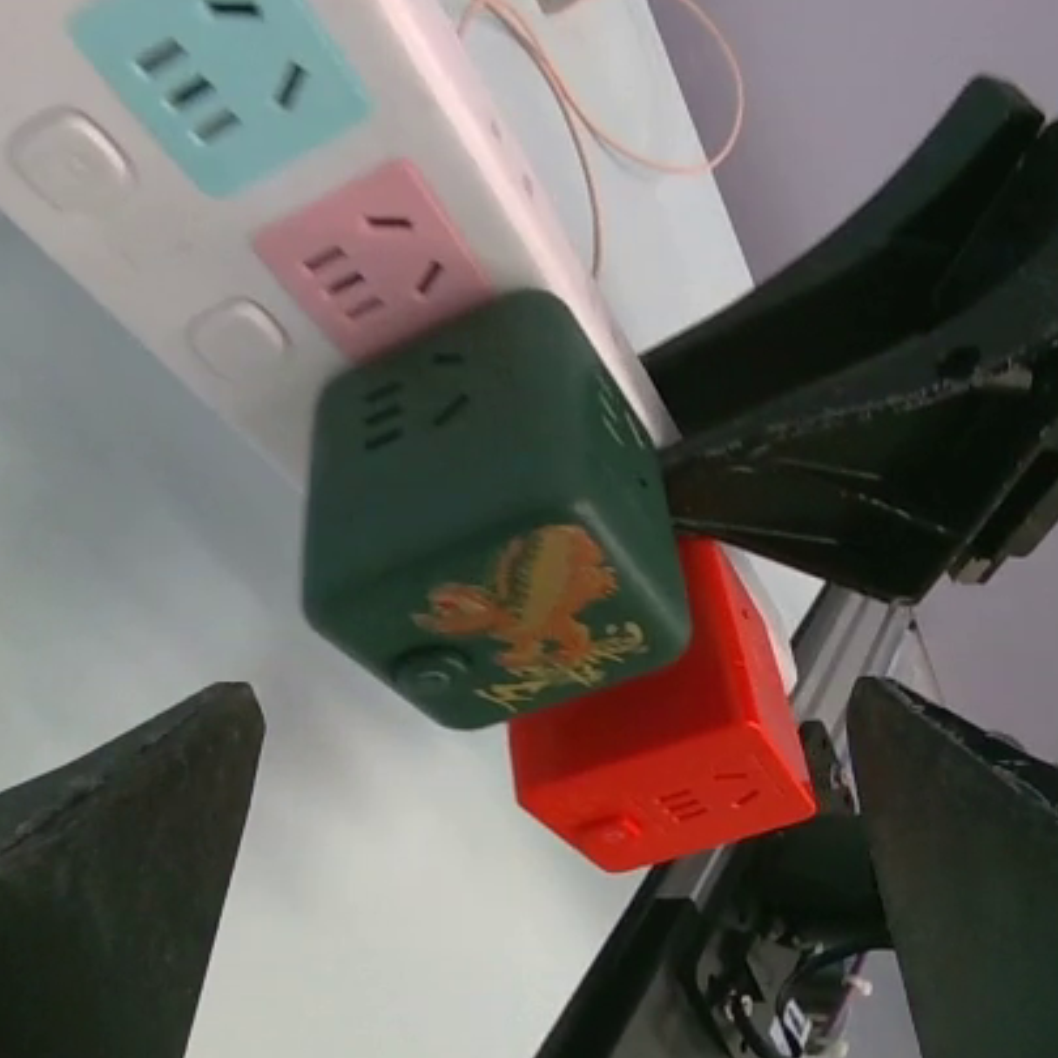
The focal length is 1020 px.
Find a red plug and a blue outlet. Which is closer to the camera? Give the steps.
Red plug: pixel (677, 761), depth ≈ 21.9 cm
Blue outlet: pixel (207, 40), depth ≈ 14.8 cm
Comparison: 14.8 < 21.9
Closer: blue outlet
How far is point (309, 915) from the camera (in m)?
0.31
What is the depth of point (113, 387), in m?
0.28
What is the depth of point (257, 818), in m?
0.30
